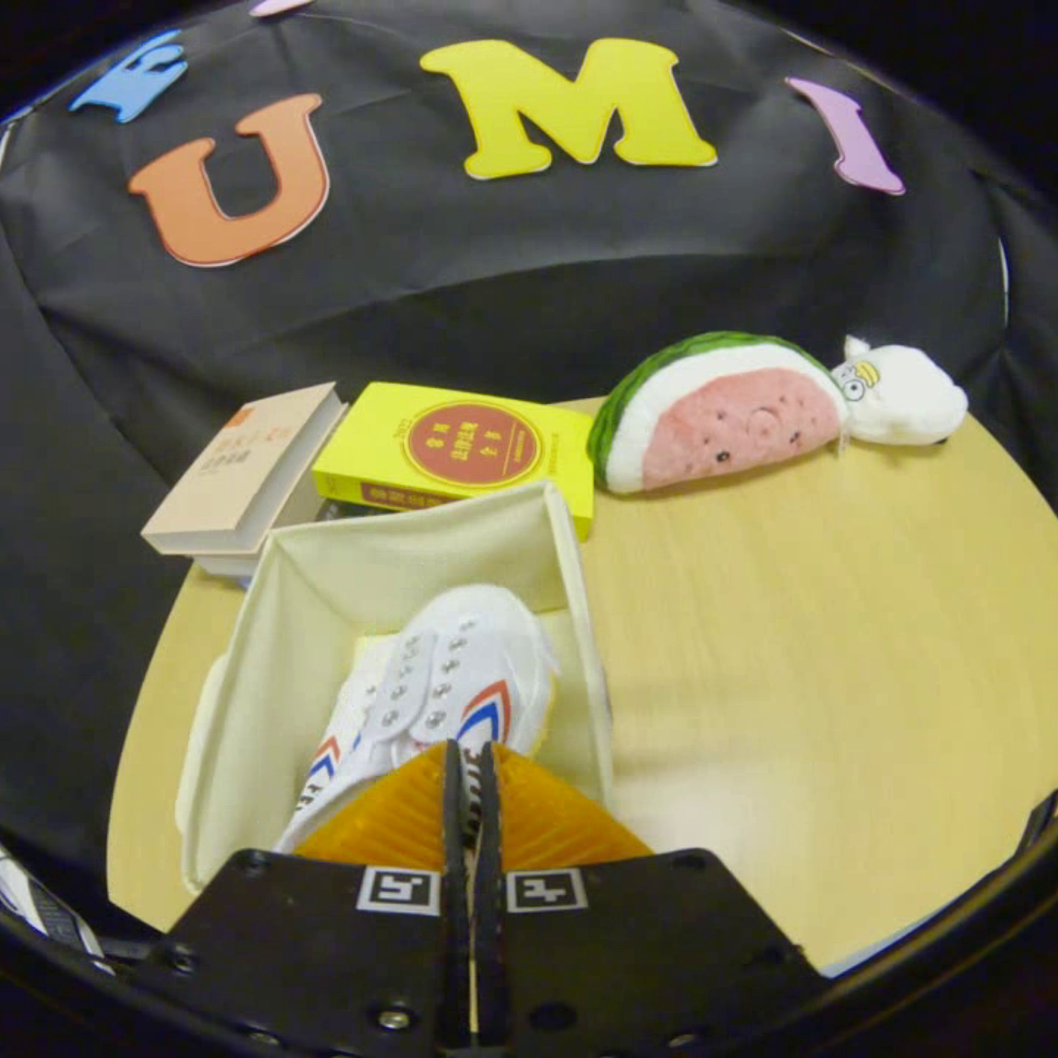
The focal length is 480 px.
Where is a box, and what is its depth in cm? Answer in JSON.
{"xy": [348, 575], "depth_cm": 29.5}
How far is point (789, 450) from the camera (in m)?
0.40
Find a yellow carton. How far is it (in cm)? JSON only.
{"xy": [434, 445], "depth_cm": 43.3}
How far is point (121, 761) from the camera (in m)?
0.34
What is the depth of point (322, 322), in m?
0.55
